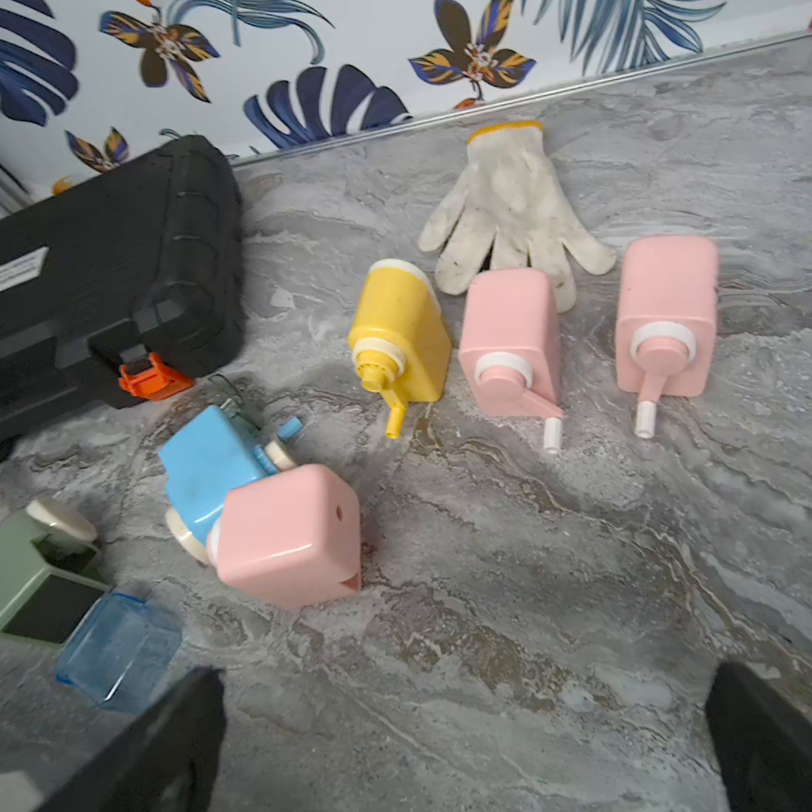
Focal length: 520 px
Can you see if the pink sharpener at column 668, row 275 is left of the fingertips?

No

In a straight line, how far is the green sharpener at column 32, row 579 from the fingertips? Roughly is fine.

15 in, roughly.

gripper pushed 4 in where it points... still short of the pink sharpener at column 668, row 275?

Yes

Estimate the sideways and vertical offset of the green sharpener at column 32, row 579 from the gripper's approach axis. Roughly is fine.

You'd move 11 in to the left and 6 in down.

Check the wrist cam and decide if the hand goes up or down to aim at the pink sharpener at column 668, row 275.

In the picture, up.

